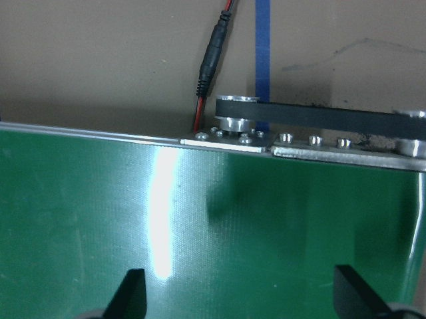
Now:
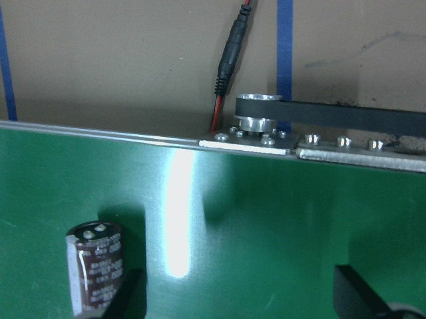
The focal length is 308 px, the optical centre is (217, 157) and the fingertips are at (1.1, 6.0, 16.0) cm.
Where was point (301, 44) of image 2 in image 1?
[278, 48]
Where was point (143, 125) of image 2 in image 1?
[127, 125]
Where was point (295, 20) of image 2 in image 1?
[272, 26]
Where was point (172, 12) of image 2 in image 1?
[155, 16]
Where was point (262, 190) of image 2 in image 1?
[240, 186]
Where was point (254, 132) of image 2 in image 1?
[233, 132]
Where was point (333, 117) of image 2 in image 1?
[308, 118]
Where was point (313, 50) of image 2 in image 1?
[290, 54]
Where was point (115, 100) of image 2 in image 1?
[99, 100]
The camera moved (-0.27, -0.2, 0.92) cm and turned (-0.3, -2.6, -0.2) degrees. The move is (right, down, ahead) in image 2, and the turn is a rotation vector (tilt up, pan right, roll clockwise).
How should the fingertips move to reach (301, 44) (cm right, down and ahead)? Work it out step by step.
Same point in image 1: (278, 48)
Lens distortion: small
Without the rotation = (278, 48) rotated by (0.3, 2.6, 0.2) degrees = (293, 45)
Shift in x = 293 − 301 = -8 px, too small to triangulate
Depth by eye ≈ 19.9 cm
Right of the camera = (x − centre x) × depth / focal length = (301 − 217) × 19.9 / 308 = 5.4 cm
Down from the camera = (y − centre y) × depth / focal length = (44 − 157) × 19.9 / 308 = -7.3 cm
From the fingertips = (right, down, depth) − fingertips = (5.4, -7.3, 19.9) − (1.1, 6.0, 16.0) = (4.3, -13.3, 3.9) cm
Would closing now pinch that exact spot? no
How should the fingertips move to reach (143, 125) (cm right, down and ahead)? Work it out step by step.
Same point in image 1: (127, 125)
Lens distortion: small
Without the rotation = (127, 125) rotated by (0.3, 2.6, 0.2) degrees = (142, 123)
Shift in y = 123 − 125 = -2 px, too small to triangulate
Depth by eye ≈ 24.3 cm
Right of the camera = (x − centre x) × depth / focal length = (143 − 217) × 24.3 / 308 = -5.8 cm
Down from the camera = (y − centre y) × depth / focal length = (125 − 157) × 24.3 / 308 = -2.5 cm
From the fingertips = (right, down, depth) − fingertips = (-5.8, -2.5, 24.3) − (1.1, 6.0, 16.0) = (-6.9, -8.5, 8.3) cm
Would closing now pinch that exact spot? no
